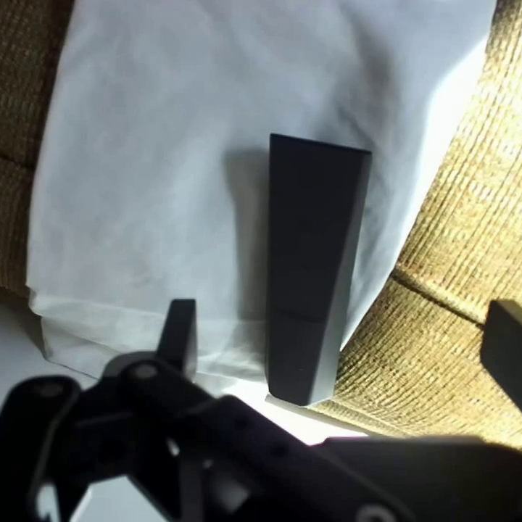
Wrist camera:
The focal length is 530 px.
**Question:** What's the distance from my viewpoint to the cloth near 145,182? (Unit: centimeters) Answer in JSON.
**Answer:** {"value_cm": 26.3}

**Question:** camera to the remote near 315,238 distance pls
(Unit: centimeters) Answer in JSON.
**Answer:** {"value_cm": 25.4}

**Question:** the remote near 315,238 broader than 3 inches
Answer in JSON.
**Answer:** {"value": false}

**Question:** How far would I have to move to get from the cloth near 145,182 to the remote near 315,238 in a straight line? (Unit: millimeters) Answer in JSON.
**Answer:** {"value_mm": 88}

